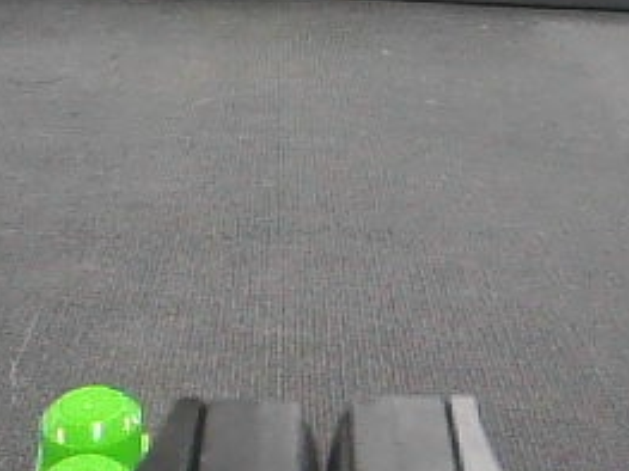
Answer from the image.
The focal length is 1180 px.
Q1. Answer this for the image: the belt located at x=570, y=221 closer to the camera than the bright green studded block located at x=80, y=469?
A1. Nope

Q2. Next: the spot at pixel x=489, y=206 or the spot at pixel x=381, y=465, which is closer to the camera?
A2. The spot at pixel x=381, y=465 is the nearer one.

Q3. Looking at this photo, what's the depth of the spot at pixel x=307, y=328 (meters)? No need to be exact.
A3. 0.46 meters.

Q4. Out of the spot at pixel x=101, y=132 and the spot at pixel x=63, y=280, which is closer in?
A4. Pretty sure it's the spot at pixel x=63, y=280.

